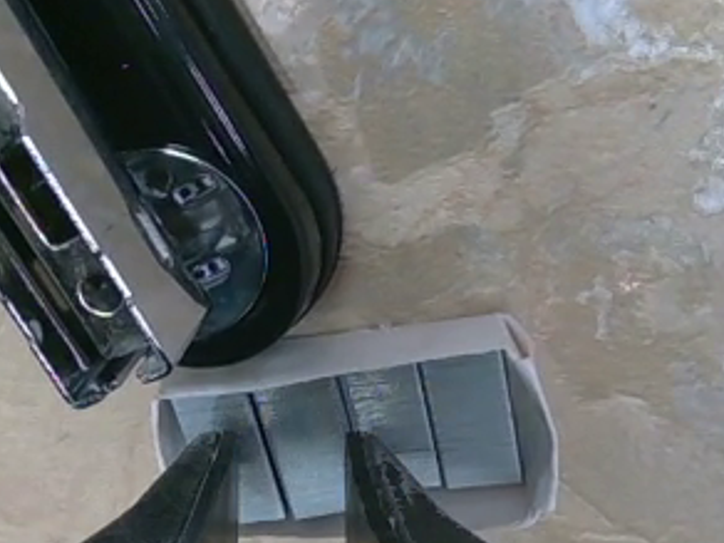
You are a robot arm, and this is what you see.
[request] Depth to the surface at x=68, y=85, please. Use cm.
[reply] roughly 10.9 cm
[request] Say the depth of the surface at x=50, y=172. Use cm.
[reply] roughly 10.2 cm
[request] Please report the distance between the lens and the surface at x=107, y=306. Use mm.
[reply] roughly 112 mm
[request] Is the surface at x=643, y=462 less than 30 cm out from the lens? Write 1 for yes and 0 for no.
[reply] 1
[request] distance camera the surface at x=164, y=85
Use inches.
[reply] roughly 4.8 in
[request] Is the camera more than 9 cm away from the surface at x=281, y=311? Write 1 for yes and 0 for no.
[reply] 1
